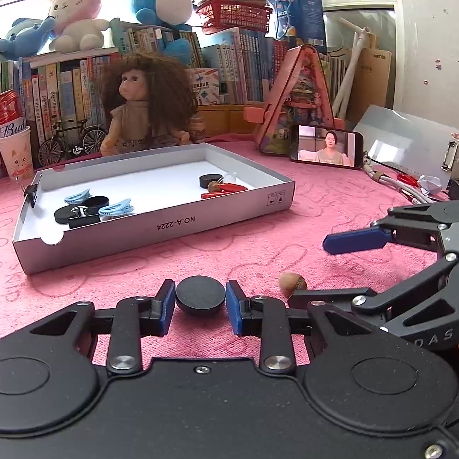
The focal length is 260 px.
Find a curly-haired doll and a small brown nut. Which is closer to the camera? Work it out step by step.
Curly-haired doll: at (148, 106), depth ≈ 47.2 cm
Small brown nut: at (292, 282), depth ≈ 17.7 cm
Compare the depths: 17.7 < 47.2
Closer to the camera: small brown nut
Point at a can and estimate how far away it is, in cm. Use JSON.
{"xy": [8, 113], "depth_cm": 35.6}
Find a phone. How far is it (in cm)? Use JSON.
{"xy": [326, 146], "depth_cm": 47.6}
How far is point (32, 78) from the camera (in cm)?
41.7
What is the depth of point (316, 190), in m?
0.363
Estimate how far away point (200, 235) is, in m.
0.254
